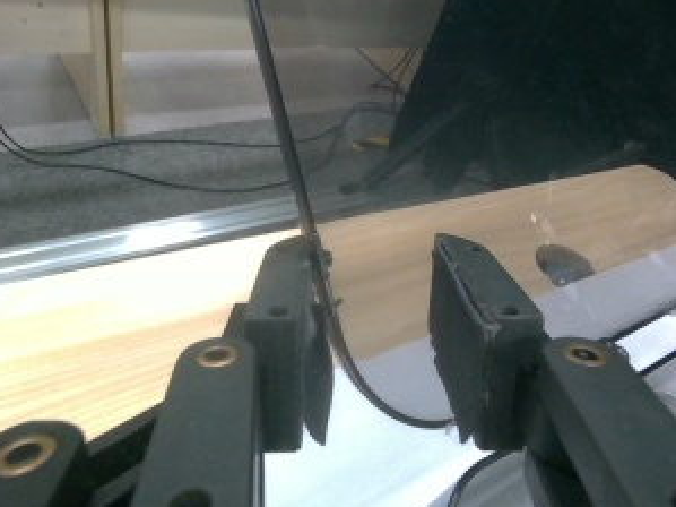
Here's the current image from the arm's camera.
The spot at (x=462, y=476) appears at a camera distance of 8 inches.
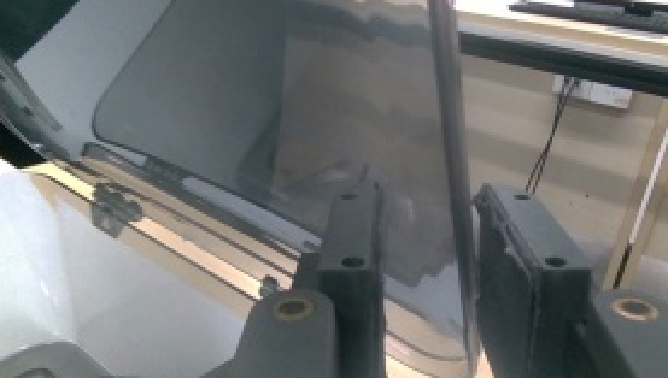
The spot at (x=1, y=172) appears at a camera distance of 10 inches.
